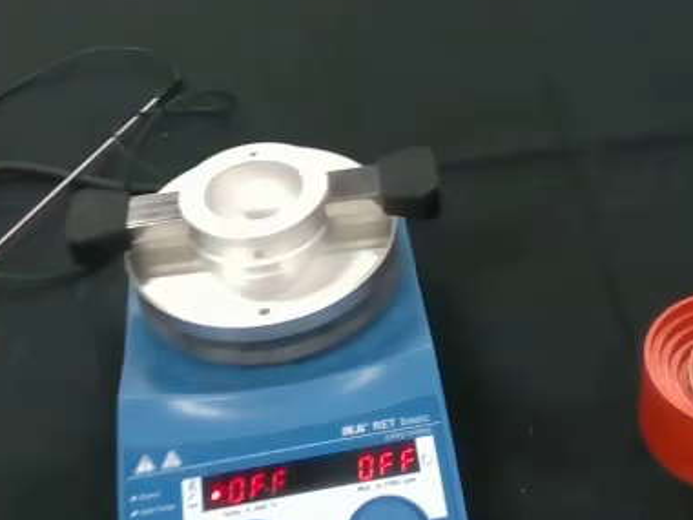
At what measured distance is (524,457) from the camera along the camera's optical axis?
58.3cm

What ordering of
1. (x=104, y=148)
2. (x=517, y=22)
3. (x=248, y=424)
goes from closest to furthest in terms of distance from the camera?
(x=248, y=424), (x=104, y=148), (x=517, y=22)

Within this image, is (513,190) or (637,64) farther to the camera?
(637,64)

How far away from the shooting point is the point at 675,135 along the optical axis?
2.516 feet

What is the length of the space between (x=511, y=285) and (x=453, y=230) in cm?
6.3

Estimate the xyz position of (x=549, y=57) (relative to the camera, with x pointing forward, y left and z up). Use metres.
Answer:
(0.853, -0.158, 0.158)

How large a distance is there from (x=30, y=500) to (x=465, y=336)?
250 mm

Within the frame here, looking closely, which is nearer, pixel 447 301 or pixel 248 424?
pixel 248 424

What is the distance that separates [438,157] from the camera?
77.4cm

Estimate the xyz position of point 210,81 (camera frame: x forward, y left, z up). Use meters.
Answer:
(0.871, 0.105, 0.139)

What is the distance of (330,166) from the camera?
0.618m

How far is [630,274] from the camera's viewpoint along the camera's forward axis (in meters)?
0.672

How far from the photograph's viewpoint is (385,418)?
1.782 ft

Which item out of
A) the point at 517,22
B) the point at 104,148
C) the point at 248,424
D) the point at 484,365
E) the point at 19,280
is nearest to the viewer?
the point at 248,424

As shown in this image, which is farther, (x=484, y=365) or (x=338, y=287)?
(x=484, y=365)

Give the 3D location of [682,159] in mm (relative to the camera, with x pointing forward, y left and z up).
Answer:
(748, -230, 69)

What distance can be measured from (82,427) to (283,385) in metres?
0.135

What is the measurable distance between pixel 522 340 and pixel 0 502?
0.962 ft

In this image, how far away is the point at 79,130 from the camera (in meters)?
0.837

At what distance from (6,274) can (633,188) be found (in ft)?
1.344

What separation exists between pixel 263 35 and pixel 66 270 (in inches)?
11.44

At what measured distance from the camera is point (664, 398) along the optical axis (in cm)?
54.3

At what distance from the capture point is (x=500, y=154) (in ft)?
2.530
